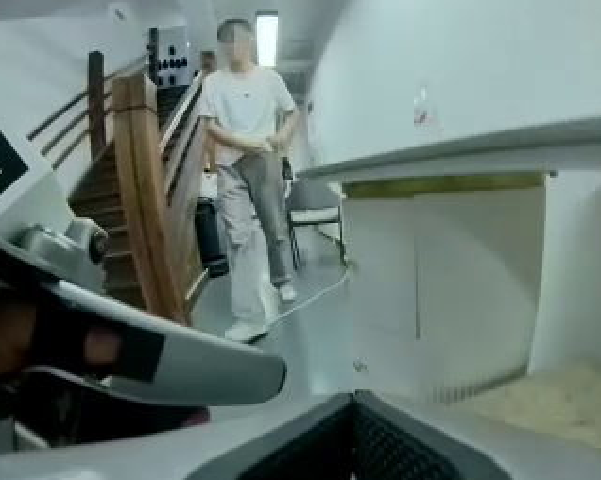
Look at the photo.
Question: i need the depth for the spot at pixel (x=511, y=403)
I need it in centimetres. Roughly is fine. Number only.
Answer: 30

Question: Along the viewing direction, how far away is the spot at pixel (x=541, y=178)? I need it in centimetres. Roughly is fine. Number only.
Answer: 33

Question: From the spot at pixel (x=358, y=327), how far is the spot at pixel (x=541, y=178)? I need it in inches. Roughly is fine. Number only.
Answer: 16

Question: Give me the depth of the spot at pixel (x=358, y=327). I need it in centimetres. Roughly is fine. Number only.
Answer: 52

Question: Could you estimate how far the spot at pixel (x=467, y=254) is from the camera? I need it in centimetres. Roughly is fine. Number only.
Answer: 35

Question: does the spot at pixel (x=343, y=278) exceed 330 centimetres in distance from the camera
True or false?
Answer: false

